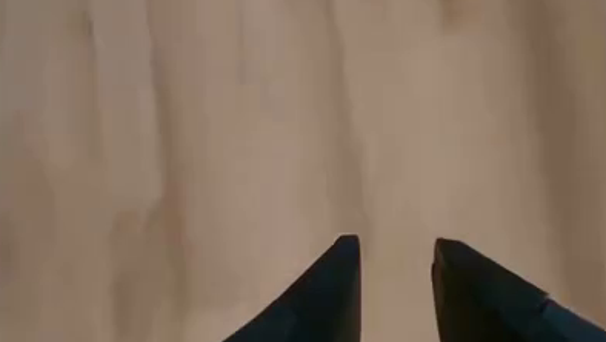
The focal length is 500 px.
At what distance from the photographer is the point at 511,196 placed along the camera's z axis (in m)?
0.294

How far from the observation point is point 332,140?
1.085 ft

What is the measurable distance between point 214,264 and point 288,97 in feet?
0.405

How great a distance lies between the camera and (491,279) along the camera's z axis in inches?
3.14

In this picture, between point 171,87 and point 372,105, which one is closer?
point 372,105

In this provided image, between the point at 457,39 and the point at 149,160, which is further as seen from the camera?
the point at 149,160

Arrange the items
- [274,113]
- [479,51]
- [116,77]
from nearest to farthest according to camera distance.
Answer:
[479,51] → [274,113] → [116,77]

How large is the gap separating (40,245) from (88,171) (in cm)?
6.6

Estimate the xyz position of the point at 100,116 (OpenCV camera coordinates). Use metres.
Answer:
(-0.148, -0.040, 0.385)

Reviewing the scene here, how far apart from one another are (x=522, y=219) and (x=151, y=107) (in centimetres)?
26.6

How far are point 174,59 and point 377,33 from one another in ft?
0.487

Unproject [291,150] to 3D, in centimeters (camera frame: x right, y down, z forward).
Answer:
(-0.7, -1.4, 33.9)

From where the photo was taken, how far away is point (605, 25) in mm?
285

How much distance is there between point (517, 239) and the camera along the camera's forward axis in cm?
29.0

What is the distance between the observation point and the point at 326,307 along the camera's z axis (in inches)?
2.81

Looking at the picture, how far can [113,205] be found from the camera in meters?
0.375

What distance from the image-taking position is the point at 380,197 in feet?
1.043

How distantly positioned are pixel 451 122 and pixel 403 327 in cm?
13.2

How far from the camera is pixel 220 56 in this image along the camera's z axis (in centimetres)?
36.1

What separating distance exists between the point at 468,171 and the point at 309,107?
11.3 cm

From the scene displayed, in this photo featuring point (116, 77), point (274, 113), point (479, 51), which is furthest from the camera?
point (116, 77)

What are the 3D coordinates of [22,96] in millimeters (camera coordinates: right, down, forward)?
(-215, -58, 408)

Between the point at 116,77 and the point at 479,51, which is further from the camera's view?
the point at 116,77
